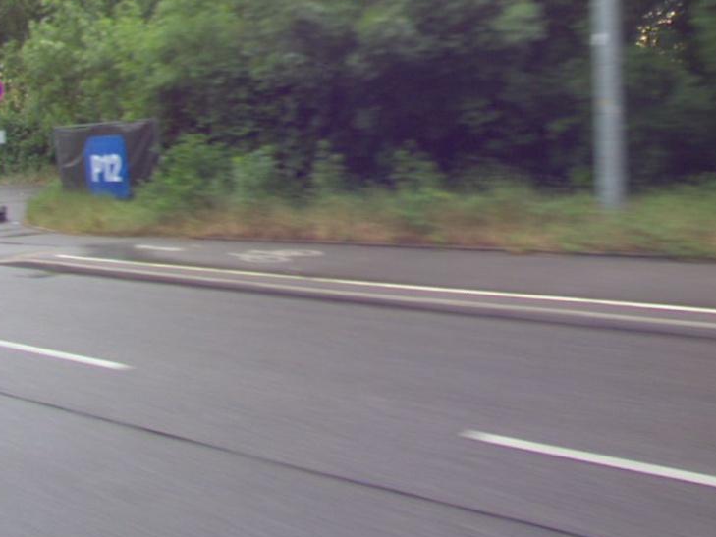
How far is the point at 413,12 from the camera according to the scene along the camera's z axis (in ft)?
45.5

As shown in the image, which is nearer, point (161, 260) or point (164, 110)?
point (161, 260)

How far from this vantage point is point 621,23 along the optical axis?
12.0 metres

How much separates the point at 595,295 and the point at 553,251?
268 cm

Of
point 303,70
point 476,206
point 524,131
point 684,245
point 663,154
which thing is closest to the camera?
point 684,245

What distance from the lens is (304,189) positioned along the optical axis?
17055 millimetres

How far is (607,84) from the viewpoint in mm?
12012

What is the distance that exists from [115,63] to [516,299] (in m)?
14.2

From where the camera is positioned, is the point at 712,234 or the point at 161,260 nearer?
the point at 712,234

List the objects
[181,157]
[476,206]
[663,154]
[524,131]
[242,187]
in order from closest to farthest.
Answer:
[476,206], [663,154], [524,131], [242,187], [181,157]

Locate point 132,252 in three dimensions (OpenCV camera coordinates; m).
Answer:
(-3.92, -0.29, 17.17)

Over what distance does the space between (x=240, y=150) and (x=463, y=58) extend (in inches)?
216

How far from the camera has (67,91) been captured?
77.6 feet

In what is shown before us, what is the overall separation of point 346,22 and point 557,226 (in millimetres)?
4369

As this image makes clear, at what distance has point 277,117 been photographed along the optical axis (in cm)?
1741

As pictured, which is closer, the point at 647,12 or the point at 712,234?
the point at 712,234

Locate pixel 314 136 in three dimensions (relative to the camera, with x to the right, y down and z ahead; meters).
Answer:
(-0.75, -2.21, 16.84)

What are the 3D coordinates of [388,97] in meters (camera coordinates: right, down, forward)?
(0.49, -2.64, 15.42)

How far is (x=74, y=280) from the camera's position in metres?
13.0

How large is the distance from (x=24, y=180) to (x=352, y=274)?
33354 mm

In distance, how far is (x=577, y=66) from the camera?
43.7 ft

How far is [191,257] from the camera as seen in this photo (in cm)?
1416

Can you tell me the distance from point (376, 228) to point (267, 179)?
7.70 ft
